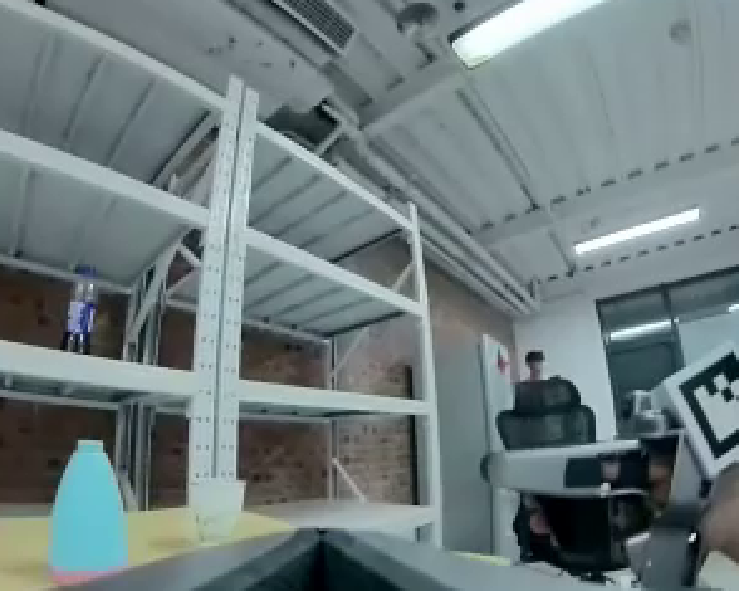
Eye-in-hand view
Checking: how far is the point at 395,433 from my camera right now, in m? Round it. 2.37m
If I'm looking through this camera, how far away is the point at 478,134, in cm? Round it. 264cm
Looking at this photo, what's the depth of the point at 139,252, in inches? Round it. 41in
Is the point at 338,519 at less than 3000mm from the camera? Yes
